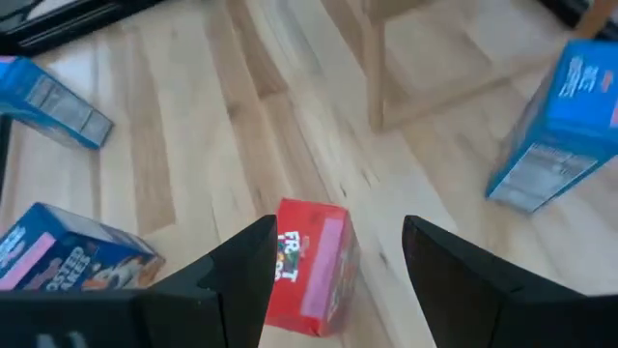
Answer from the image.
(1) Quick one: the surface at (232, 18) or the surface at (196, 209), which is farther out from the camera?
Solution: the surface at (232, 18)
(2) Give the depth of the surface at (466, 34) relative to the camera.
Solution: 0.383 meters
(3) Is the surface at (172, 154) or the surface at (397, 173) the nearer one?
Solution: the surface at (397, 173)
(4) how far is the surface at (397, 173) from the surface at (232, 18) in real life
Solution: 0.356 meters
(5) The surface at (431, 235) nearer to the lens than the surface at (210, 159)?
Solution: yes
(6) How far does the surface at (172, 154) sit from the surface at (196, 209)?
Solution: 0.088 meters
